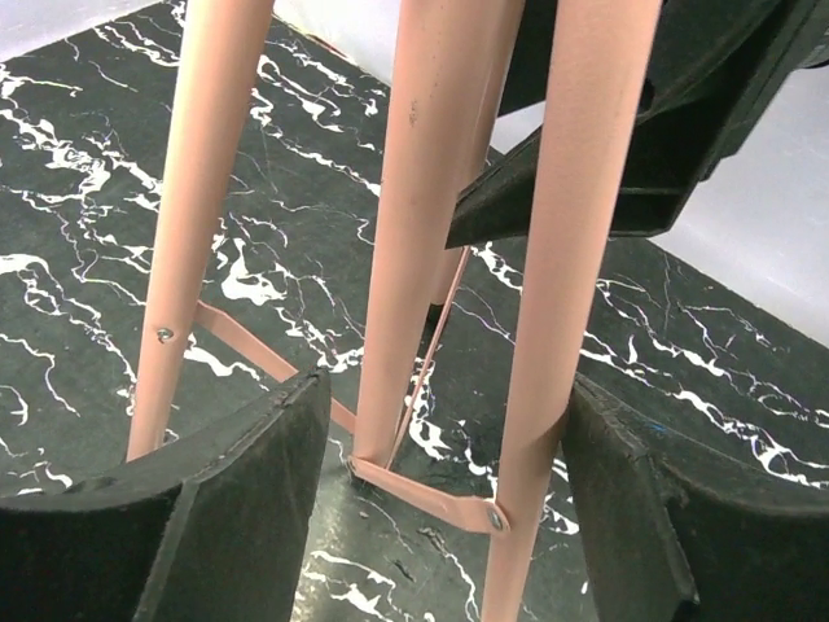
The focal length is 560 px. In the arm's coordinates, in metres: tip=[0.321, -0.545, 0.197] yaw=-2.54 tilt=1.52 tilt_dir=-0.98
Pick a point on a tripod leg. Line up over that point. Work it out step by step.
Tripod leg: at (226, 26)
Going straight down, the gripper lands at: (383, 548)
Error right in the picture ≈ -0.056 m
Error up in the picture ≈ 0.036 m
Picture right, in the arm's axes = (cos(yaw), sin(yaw)) = (cos(-2.54), sin(-2.54)) = (-0.824, -0.566)
Picture up, in the arm's axes = (-sin(yaw), cos(yaw)) = (0.566, -0.824)
Move = error right × picture right + error up × picture up = -0.056 × (-0.824, -0.566) + 0.036 × (0.566, -0.824) = (0.067, 0.002) m
Goal = tip + move = (0.321, -0.545) + (0.067, 0.002) = (0.388, -0.543) m
Distance to move = √(0.067² + 0.002²) = 0.067 m
Lined up already (within 0.02 m)? 0.067 ≥ 0.02, so no
